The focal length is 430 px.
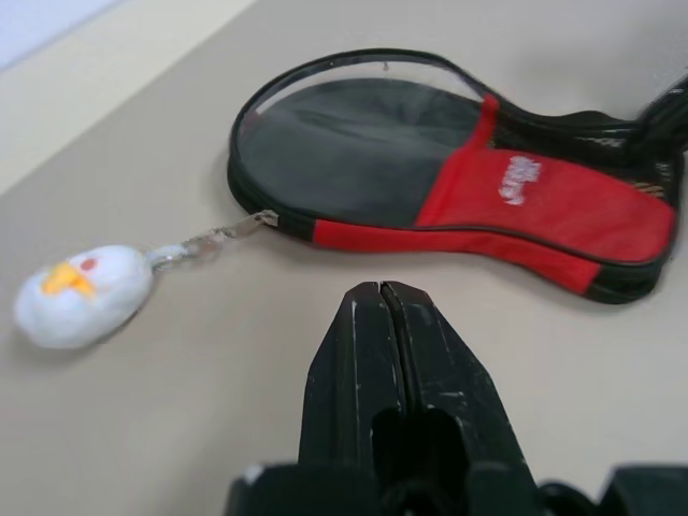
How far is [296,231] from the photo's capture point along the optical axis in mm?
228

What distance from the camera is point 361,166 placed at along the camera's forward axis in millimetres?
255

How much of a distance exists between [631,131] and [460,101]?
0.103m

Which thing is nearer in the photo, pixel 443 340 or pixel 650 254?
pixel 443 340

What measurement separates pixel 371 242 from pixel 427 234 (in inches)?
1.12

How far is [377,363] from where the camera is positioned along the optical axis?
0.065 meters

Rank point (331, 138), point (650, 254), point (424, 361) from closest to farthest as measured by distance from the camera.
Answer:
point (424, 361), point (650, 254), point (331, 138)

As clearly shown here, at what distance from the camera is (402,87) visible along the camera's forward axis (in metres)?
0.298

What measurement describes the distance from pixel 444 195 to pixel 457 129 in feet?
0.217

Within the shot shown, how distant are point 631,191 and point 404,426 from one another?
222 millimetres

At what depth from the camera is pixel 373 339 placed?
2.73 inches

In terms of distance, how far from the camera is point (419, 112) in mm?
283

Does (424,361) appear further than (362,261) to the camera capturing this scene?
No

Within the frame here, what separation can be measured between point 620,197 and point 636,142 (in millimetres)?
44

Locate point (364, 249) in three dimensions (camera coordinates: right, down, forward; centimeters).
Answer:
(1.1, -0.5, 22.3)

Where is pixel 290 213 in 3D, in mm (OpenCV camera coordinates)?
(-28, -25, 226)

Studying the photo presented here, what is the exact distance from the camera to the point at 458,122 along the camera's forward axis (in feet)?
0.908

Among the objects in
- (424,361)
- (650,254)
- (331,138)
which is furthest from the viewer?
(331,138)

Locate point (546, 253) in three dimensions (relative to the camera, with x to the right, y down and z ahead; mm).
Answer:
(99, -3, 206)

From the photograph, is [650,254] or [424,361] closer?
[424,361]

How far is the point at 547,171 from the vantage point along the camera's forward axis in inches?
9.20

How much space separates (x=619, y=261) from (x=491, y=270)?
0.190 feet

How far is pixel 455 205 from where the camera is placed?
22.7 centimetres
